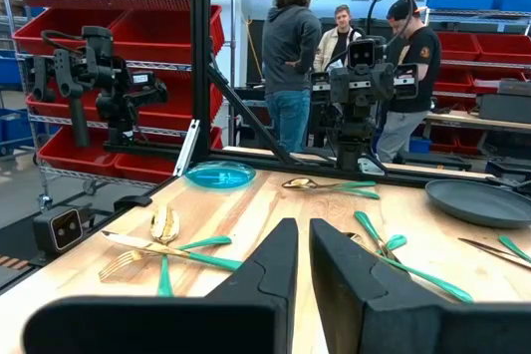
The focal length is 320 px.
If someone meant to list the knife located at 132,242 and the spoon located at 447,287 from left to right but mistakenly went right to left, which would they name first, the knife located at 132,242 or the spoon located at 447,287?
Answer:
the spoon
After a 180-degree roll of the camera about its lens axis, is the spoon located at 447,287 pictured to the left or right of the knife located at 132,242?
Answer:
left
